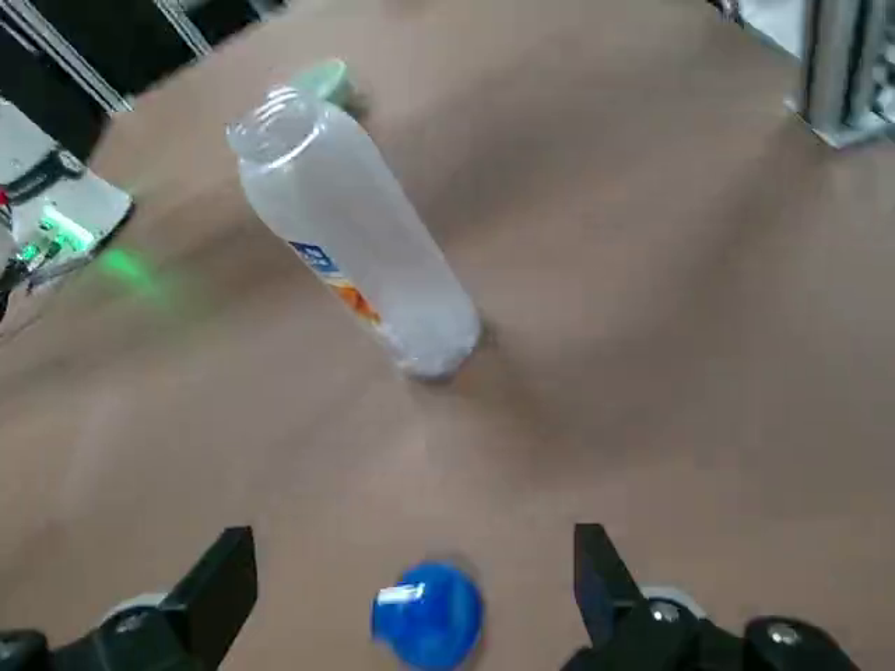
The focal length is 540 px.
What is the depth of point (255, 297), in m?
0.644
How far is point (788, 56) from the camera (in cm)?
49.6
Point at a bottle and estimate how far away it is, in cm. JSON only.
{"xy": [318, 182], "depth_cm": 32.7}
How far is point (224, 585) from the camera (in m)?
0.119
